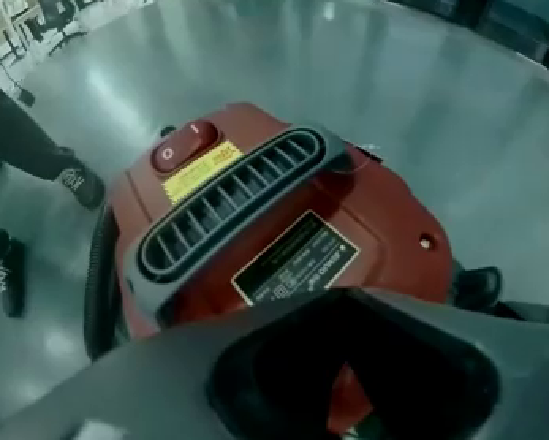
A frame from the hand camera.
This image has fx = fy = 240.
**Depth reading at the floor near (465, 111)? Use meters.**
The floor near (465, 111) sits about 0.657 m away.

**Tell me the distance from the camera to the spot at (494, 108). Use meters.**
Somewhere near 0.638 m.

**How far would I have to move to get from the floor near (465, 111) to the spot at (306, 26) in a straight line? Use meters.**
1.055 m or so.

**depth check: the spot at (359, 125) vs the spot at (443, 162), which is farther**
The spot at (359, 125) is farther.

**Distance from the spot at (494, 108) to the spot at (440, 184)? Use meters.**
0.557 m

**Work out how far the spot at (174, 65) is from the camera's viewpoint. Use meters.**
Estimated at 1.094 m.

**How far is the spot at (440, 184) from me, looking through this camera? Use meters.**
It's roughly 0.567 m from the lens.

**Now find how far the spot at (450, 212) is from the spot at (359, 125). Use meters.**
I get 0.406 m.

